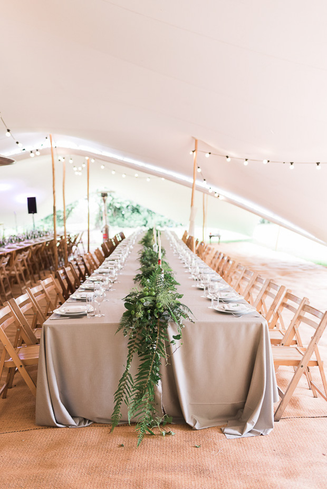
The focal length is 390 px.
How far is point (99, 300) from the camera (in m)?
3.014
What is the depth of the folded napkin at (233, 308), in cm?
287.7
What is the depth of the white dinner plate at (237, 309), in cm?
282.0
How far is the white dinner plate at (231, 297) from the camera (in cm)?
325.2
